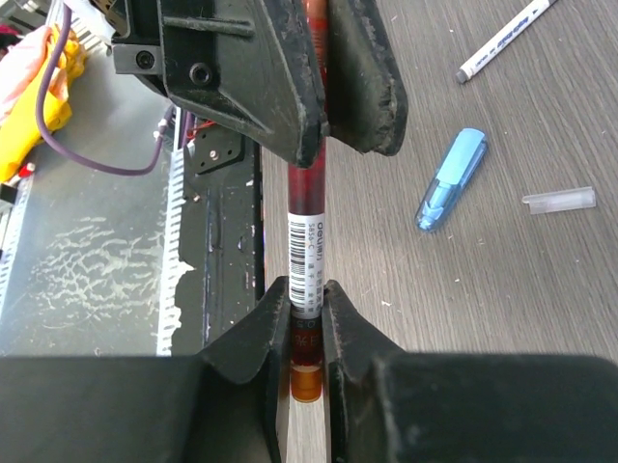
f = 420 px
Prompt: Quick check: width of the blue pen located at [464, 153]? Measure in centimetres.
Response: about 2.4 centimetres

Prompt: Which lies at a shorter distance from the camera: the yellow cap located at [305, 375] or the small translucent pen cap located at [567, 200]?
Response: the yellow cap

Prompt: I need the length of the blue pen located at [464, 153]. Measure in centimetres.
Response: about 8.9 centimetres

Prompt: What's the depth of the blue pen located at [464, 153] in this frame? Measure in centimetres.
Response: about 32.4 centimetres

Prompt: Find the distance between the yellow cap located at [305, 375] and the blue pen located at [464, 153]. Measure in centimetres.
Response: about 25.5 centimetres

